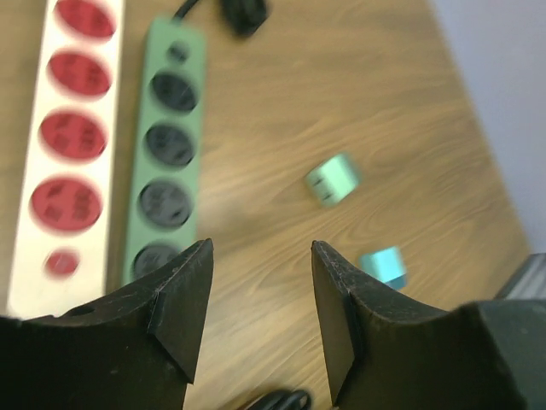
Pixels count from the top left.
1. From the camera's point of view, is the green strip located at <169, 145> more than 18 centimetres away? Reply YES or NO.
YES.
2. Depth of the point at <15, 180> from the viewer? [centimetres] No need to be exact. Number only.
21
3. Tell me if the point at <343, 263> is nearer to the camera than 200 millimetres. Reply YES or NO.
YES.
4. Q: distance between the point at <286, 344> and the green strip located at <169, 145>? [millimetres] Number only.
192
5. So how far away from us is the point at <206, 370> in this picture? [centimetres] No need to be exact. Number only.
25
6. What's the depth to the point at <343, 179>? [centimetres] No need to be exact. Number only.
34
